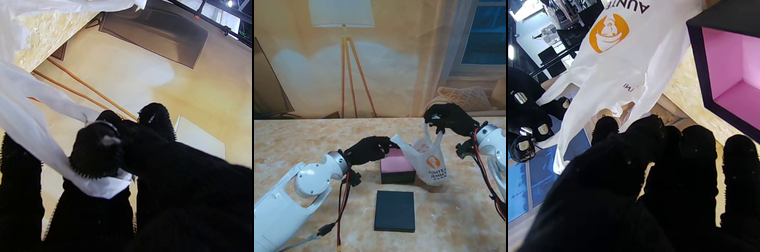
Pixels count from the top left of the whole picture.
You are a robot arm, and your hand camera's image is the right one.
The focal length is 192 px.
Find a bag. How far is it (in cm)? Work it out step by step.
Pixel: (628, 63)
Endpoints: (579, 49), (654, 104)
Size in the image = sqrt((654 - 579)^2 + (104 - 49)^2) = 93 px
Actual size: about 10.9 cm
Depth = focal length * actual size / size in the image = 192 * 10.9 / 93 = 22.5 cm
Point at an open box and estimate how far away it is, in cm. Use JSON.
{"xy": [754, 90], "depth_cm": 27.1}
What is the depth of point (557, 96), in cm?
25.5
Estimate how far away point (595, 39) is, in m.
0.216
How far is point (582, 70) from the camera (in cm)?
23.0
